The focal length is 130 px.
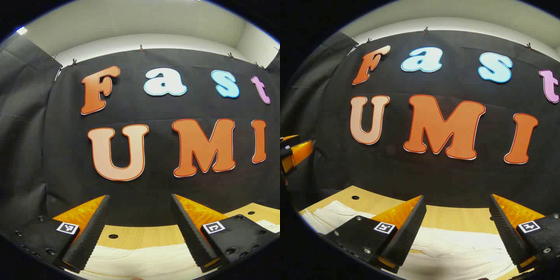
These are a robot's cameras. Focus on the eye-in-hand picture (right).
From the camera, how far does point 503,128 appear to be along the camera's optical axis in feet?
1.619

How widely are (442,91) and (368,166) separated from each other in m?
0.622

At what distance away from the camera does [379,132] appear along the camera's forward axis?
0.640m

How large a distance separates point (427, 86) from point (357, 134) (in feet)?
1.609

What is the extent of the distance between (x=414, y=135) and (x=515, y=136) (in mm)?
505

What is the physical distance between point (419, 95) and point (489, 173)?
1.884ft

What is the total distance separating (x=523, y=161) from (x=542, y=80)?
23.70 inches

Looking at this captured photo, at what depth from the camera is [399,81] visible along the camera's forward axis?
0.594 m

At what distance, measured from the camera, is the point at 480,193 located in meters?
0.590

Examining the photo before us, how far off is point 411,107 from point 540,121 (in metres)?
0.697

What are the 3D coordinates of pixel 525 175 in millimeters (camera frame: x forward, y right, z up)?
(498, 584, -237)

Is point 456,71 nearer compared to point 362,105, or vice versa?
point 456,71

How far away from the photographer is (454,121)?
0.547 meters

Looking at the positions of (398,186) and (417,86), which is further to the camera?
(398,186)

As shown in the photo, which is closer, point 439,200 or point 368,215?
point 368,215

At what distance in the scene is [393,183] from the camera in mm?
683

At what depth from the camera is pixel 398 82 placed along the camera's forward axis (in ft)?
1.953

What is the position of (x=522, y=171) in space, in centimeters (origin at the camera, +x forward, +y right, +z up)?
(49.8, 56.0, -20.5)

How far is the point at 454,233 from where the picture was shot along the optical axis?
0.395 m

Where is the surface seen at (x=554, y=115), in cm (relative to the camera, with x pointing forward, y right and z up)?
(38.7, 76.2, 18.5)

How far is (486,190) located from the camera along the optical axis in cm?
57.7
